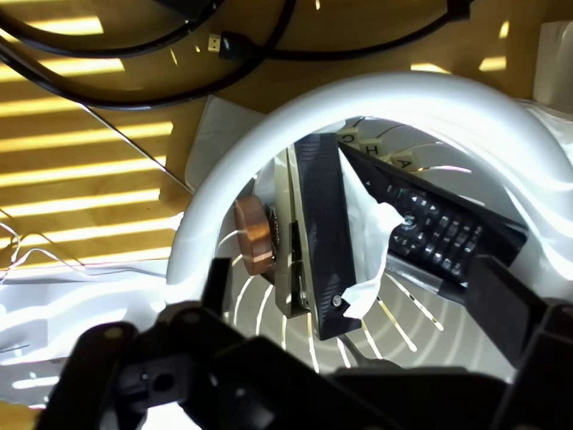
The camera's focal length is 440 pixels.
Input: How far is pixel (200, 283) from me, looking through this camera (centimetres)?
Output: 24.4 centimetres.
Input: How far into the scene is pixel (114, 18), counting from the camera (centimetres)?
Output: 33.7 centimetres.
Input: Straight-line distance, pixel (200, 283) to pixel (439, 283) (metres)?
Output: 0.175 metres.
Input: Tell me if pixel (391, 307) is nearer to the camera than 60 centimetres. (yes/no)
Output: Yes.
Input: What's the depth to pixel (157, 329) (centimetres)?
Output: 11.7 centimetres.
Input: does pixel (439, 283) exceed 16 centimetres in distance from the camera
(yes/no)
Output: Yes.
